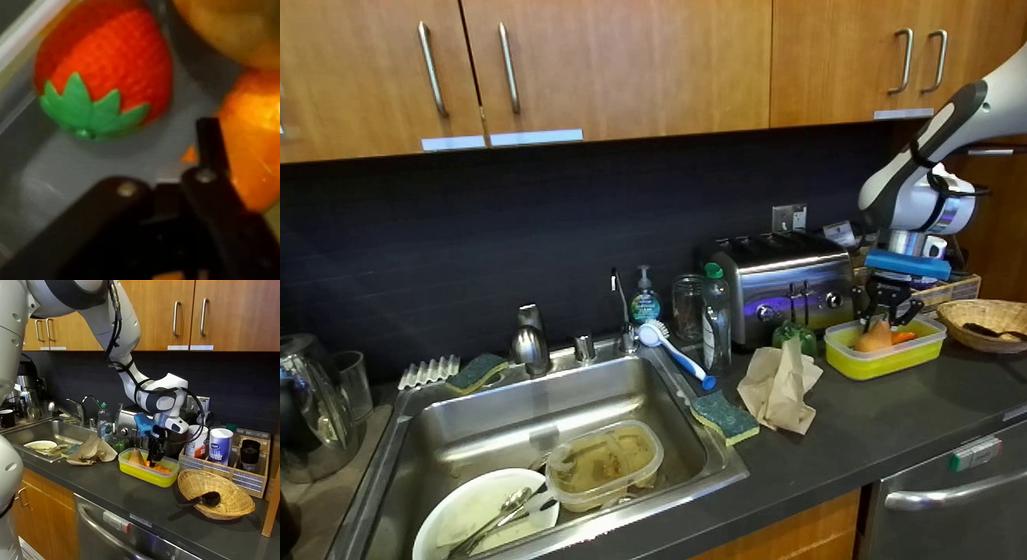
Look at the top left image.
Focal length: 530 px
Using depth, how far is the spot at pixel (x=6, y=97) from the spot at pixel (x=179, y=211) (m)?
Approximately 0.101 m.
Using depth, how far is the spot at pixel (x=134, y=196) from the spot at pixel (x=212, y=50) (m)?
Approximately 0.098 m.
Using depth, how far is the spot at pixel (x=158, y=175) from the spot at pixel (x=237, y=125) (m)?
Approximately 0.041 m.
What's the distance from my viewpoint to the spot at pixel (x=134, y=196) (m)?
Approximately 0.117 m.
